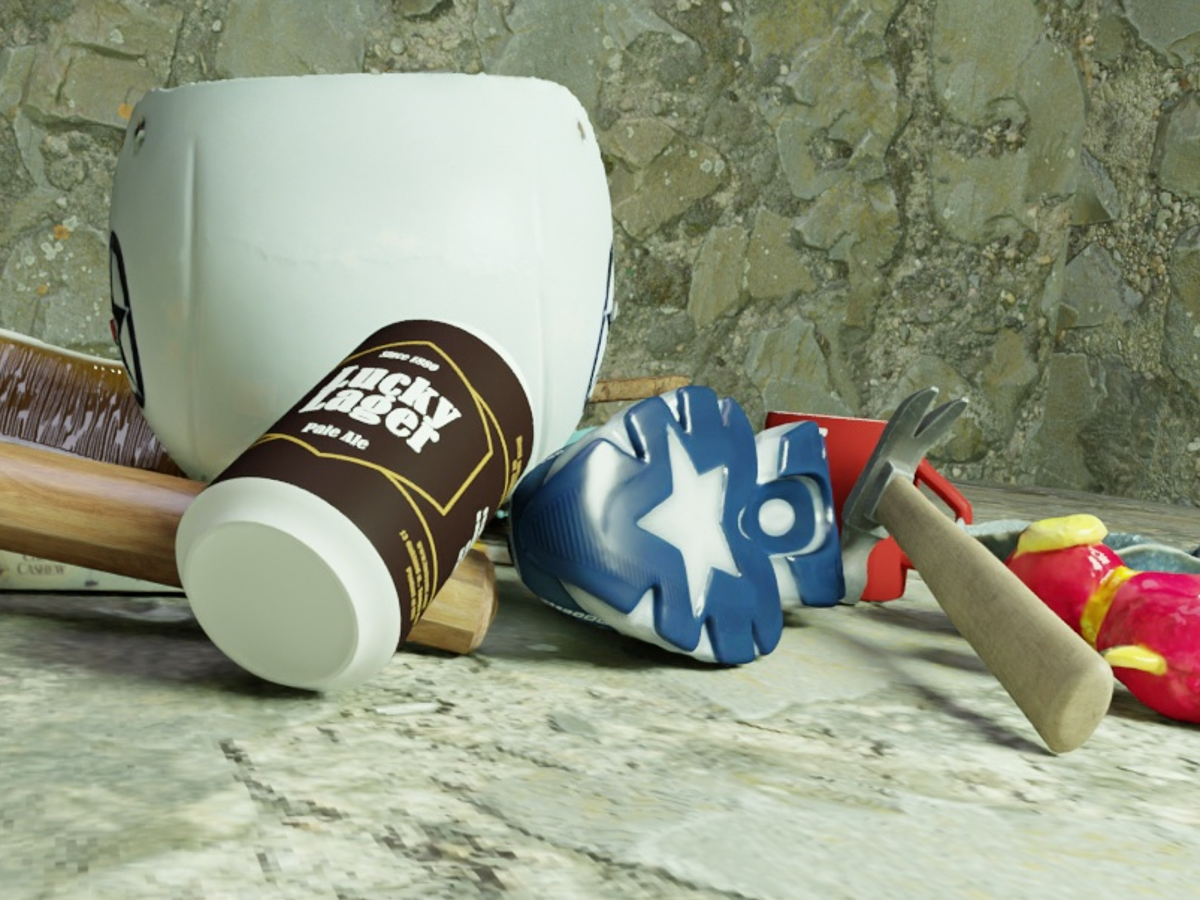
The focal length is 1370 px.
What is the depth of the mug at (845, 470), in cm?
76.4
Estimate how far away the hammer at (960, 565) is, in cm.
56.2
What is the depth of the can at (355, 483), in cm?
42.6
